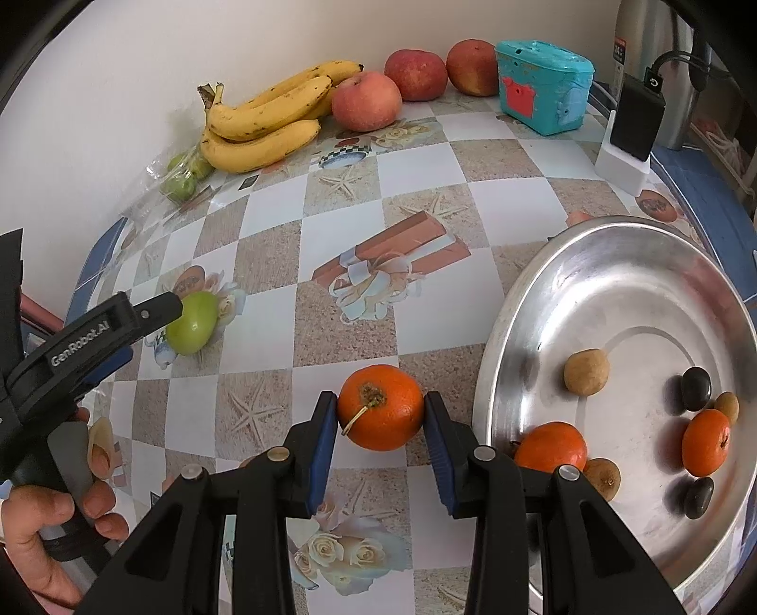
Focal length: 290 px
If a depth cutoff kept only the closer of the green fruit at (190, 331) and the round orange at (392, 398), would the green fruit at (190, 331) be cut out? yes
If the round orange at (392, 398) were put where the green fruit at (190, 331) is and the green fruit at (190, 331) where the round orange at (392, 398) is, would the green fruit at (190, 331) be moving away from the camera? no
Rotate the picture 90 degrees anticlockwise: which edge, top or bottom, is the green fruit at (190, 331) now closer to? bottom
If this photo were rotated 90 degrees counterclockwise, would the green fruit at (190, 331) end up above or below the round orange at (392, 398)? below
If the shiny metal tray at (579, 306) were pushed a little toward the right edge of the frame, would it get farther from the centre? yes
